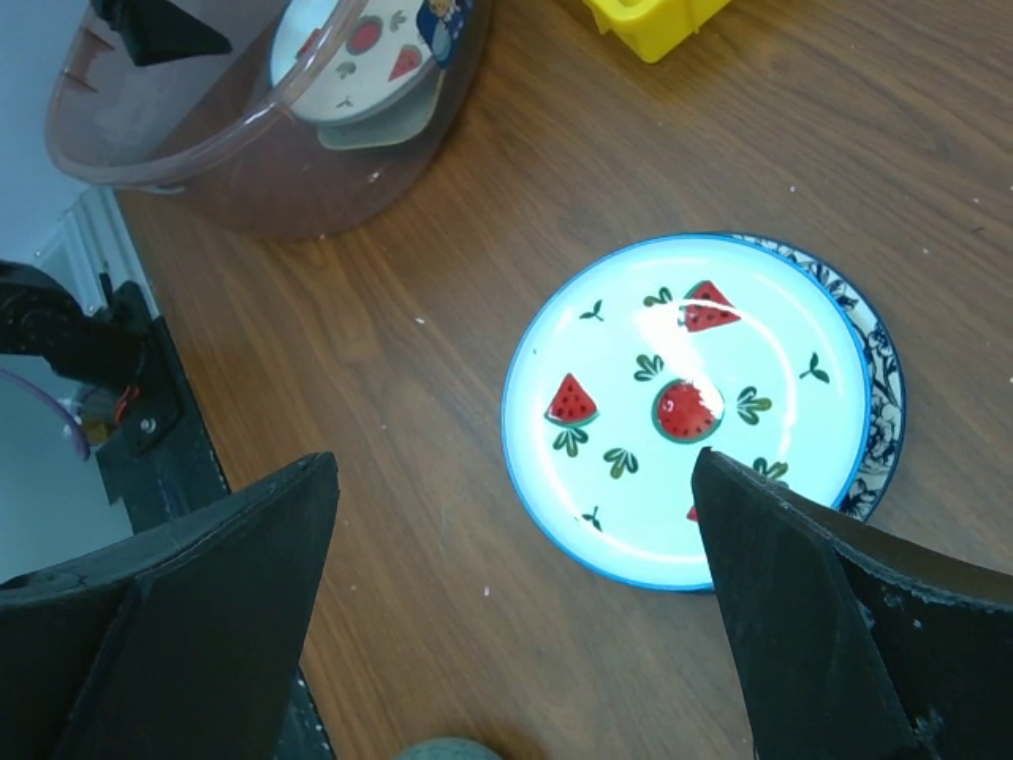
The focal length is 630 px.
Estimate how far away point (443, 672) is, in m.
0.414
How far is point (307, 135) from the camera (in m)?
0.445
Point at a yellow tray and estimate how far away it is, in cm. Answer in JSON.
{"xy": [652, 27], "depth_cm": 42.2}
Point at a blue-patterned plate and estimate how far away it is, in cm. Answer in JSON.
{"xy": [877, 467], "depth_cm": 31.8}
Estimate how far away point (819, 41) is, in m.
0.415
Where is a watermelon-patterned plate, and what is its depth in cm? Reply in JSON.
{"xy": [687, 344], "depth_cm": 36.9}
